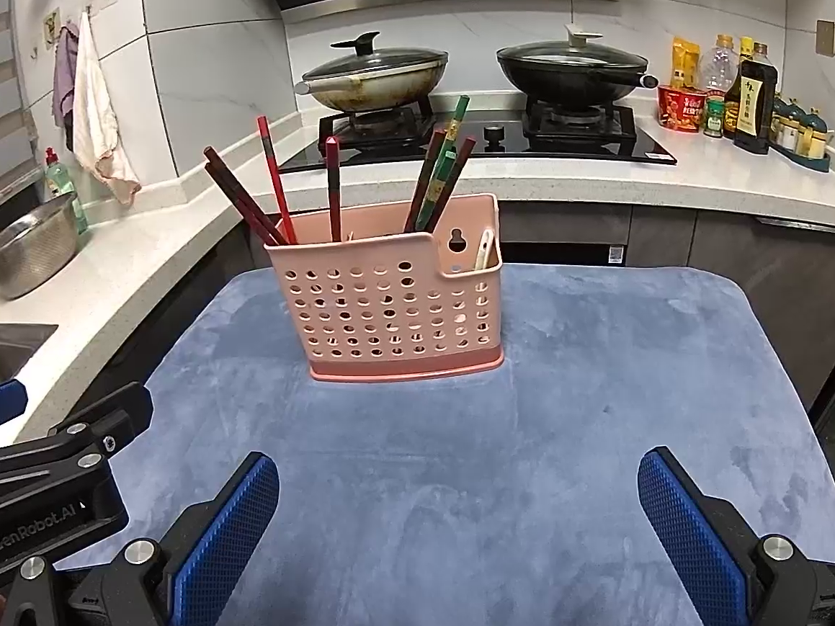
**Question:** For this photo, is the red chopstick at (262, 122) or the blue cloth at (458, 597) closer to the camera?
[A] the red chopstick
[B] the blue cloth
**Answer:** [B] the blue cloth

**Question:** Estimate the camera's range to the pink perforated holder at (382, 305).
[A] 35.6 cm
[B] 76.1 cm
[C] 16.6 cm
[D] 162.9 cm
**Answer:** [A] 35.6 cm

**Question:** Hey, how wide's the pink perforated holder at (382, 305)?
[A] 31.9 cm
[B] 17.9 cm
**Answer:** [B] 17.9 cm

